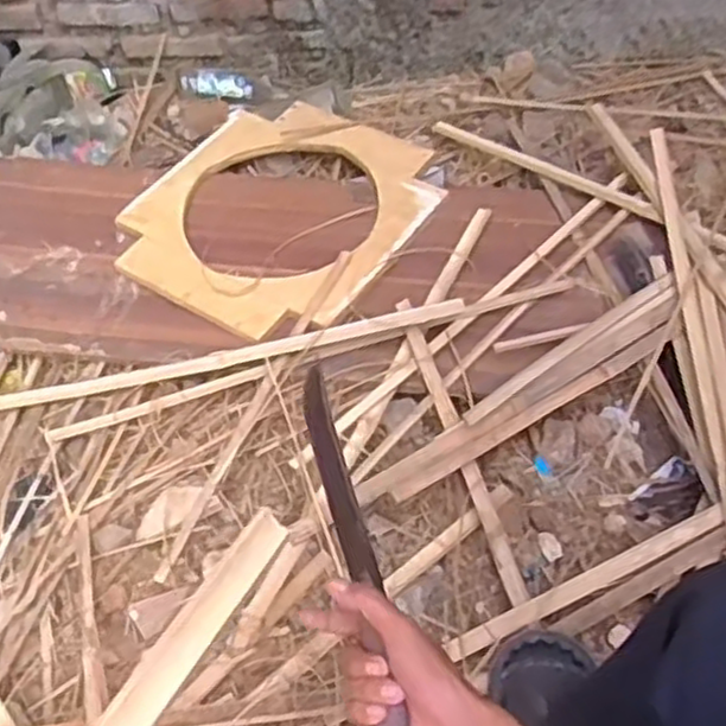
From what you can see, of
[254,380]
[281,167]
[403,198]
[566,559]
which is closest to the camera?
[566,559]

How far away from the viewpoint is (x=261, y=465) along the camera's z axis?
1.157 m

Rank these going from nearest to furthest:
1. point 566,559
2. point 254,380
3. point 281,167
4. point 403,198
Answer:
point 566,559 < point 254,380 < point 403,198 < point 281,167

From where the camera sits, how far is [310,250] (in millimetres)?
1330

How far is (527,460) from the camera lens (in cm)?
114.5

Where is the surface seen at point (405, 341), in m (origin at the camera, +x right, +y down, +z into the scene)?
(0.060, -0.031, 1.198)

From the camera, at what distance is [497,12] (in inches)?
62.94

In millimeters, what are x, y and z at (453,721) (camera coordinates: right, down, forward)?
(59, 234, 535)

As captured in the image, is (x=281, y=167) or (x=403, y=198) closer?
(x=403, y=198)

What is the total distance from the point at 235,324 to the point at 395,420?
0.935 ft

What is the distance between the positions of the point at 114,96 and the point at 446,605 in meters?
1.249

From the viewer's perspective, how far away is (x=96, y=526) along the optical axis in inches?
42.39

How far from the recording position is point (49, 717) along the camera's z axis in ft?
3.211

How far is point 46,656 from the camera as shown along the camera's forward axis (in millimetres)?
1012

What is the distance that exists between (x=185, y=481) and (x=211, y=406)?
132 millimetres

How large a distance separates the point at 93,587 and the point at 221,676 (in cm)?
20.0

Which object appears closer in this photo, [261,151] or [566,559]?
[566,559]

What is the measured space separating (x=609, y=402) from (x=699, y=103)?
707 mm

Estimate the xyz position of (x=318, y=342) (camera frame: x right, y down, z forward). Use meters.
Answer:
(-0.064, -0.029, 1.190)

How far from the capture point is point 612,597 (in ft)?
3.284

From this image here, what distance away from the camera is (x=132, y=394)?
1.206 m

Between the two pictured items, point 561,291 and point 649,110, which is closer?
point 561,291

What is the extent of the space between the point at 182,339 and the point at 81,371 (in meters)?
0.163
